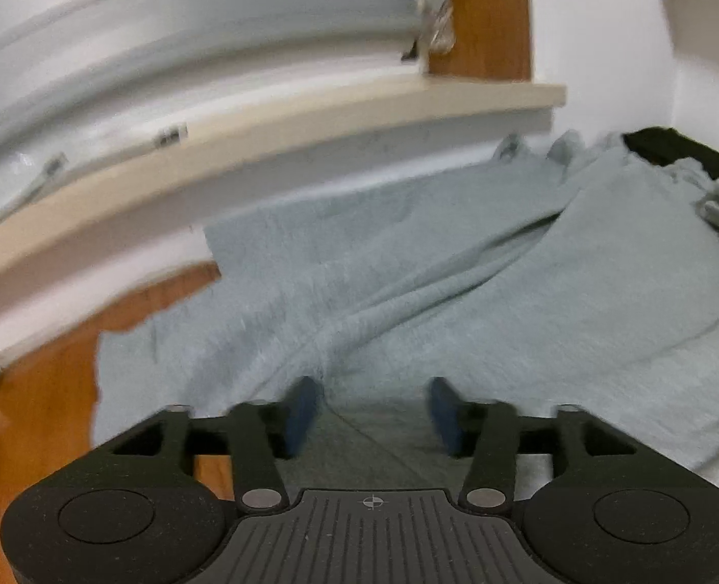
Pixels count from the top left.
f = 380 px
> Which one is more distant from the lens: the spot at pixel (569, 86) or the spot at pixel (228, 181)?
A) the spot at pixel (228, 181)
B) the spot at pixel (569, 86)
B
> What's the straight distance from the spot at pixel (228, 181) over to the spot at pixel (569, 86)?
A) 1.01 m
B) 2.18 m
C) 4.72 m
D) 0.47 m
D
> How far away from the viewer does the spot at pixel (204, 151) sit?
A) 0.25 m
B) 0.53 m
A
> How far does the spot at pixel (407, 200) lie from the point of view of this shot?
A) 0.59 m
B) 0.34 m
B
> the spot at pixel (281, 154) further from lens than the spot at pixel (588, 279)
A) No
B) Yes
B
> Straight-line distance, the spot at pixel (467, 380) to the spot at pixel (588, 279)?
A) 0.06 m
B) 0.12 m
B
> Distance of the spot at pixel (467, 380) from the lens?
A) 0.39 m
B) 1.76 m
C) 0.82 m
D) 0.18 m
D
